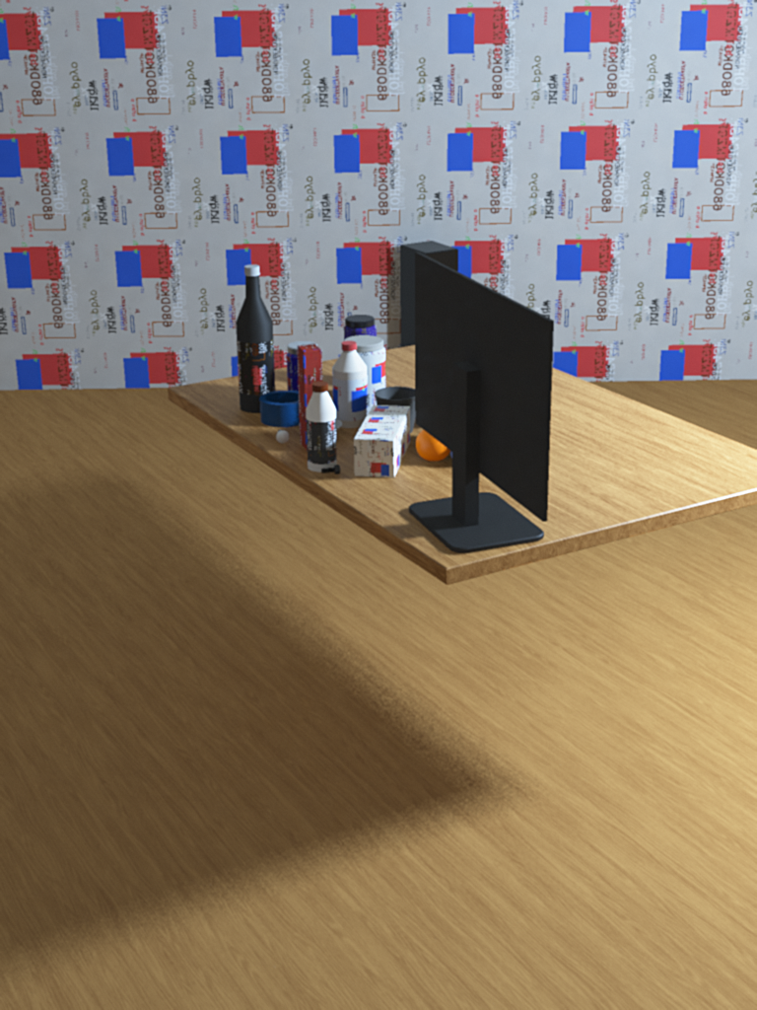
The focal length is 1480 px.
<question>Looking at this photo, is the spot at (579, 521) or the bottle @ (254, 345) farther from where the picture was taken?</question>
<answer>the bottle @ (254, 345)</answer>
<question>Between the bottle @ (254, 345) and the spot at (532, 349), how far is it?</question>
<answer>0.96 m</answer>
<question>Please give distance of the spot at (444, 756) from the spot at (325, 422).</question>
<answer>0.78 m</answer>
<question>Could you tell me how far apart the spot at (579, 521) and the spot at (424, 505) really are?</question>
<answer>0.27 m</answer>
